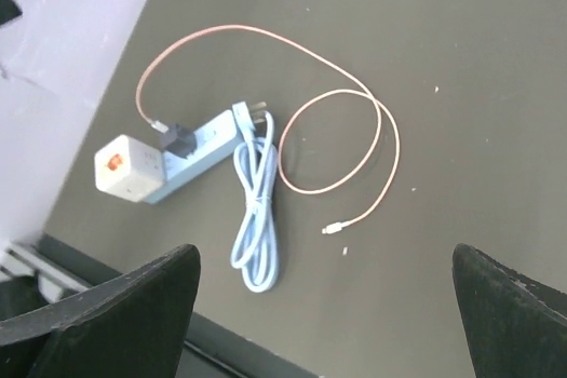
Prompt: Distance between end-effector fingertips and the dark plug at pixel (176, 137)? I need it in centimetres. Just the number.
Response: 40.9

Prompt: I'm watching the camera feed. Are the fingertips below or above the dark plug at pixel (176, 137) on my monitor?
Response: below

